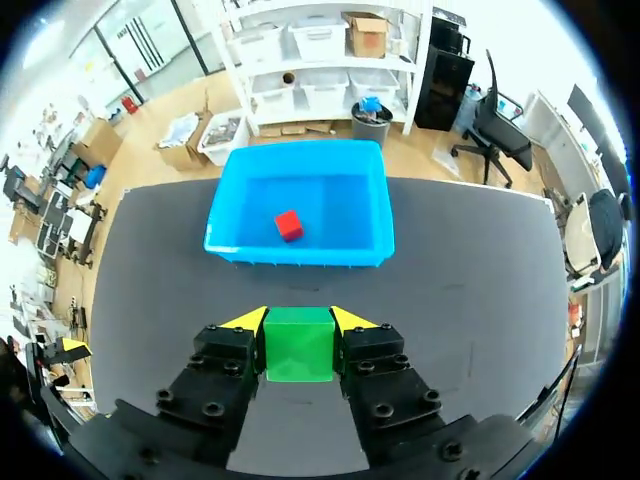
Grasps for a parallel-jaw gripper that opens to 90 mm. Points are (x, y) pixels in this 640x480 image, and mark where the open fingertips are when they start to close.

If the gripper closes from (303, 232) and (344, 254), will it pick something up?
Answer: No

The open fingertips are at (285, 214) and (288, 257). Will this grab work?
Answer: No

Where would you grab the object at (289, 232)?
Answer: [[274, 236], [307, 222]]

